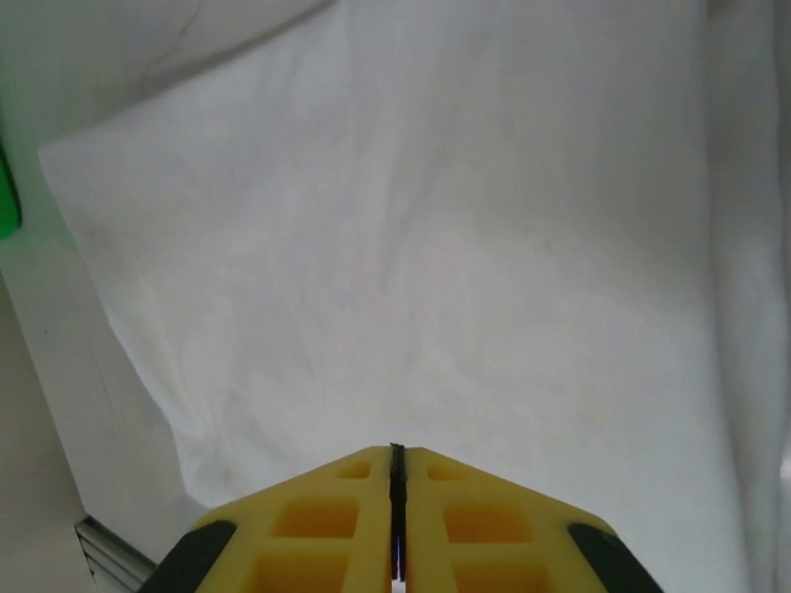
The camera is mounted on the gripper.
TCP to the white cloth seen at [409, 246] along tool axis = 10.3 cm.
